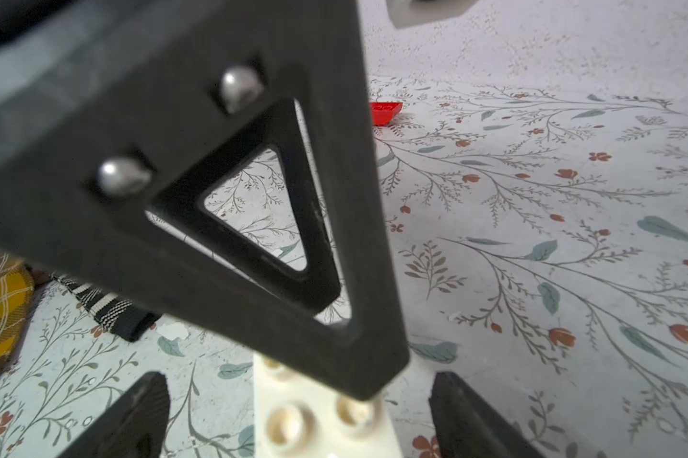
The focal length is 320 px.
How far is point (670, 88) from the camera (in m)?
0.369
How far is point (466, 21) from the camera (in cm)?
52.8
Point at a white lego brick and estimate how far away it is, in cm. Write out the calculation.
Location: (326, 445)
Endpoints: (255, 427), (392, 427)
Size in pixels = 392 - 255 = 137 px
Actual size ~ 3.3 cm
Depth = focal length * actual size / size in pixels = 320 * 3.3 / 137 = 7.7 cm
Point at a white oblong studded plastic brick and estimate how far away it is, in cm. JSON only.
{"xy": [288, 427], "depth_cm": 7.6}
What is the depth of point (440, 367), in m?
0.178
